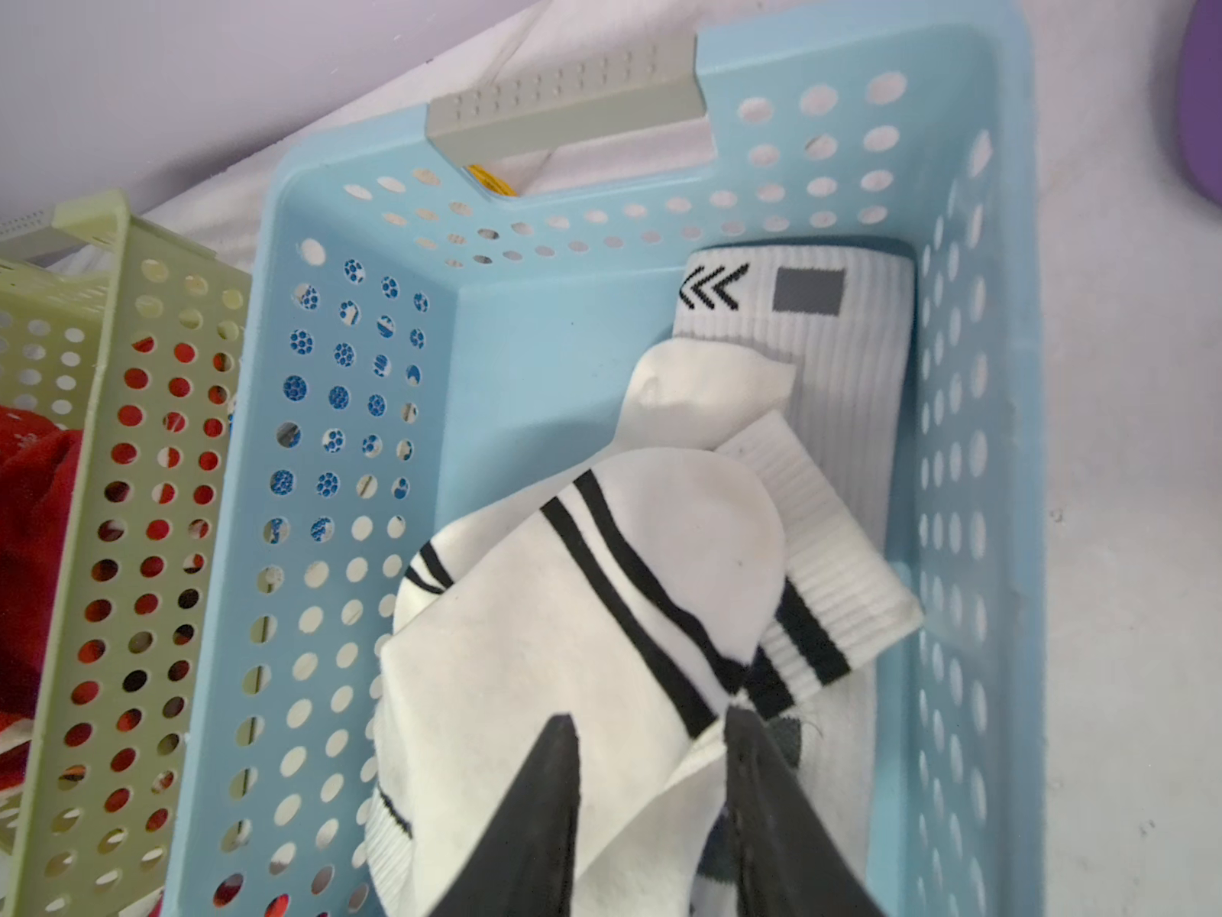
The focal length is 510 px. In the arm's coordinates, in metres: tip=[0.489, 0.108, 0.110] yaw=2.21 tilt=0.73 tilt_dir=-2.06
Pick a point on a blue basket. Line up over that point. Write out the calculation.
Blue basket: pixel (366, 199)
Spot straight below the gripper: (697, 697)
Error right in the image ≈ -0.110 m
Error up in the image ≈ 0.142 m
Image right, in the arm's axes = (cos(yaw), sin(yaw)) = (cos(2.21), sin(2.21)) = (-0.597, 0.803)
Image up, in the arm's axes = (-sin(yaw), cos(yaw)) = (-0.803, -0.597)
Move = error right × image right + error up × image up = -0.110 × (-0.597, 0.803) + 0.142 × (-0.803, -0.597) = (-0.048, -0.173) m
Target = tip + move = (0.489, 0.108) + (-0.048, -0.173) = (0.441, -0.065) m
Length of the move = √((-0.048)² + (-0.173)²) = 0.180 m
Lined up before moving (within 0.02 m)? 0.180 ≥ 0.02, so no
